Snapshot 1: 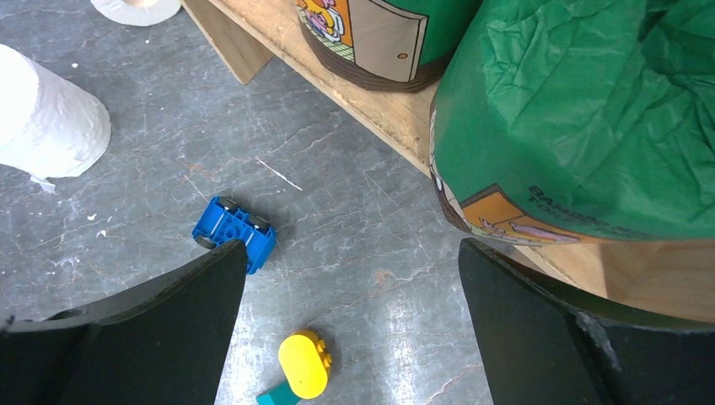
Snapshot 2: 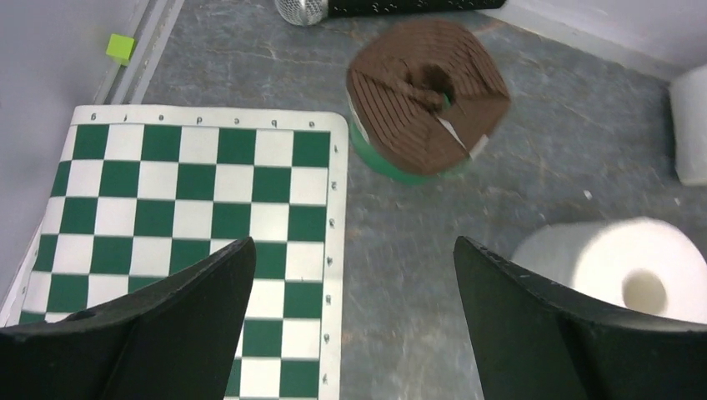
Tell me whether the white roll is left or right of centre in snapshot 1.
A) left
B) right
A
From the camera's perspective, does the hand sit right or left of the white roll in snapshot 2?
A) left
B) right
A
